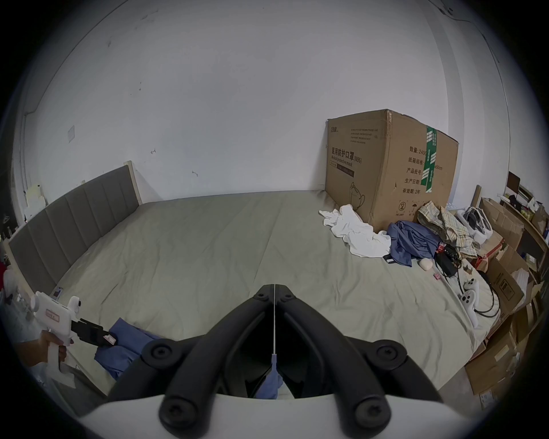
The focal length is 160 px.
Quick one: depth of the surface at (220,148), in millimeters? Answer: 979 millimeters.
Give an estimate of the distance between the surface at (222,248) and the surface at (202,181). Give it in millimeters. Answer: 721 millimeters.
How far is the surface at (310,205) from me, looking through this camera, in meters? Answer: 0.878 meters.
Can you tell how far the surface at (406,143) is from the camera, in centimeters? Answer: 41.2 centimeters.
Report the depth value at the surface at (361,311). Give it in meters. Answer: 0.323 meters.
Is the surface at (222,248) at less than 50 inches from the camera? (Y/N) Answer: Y.
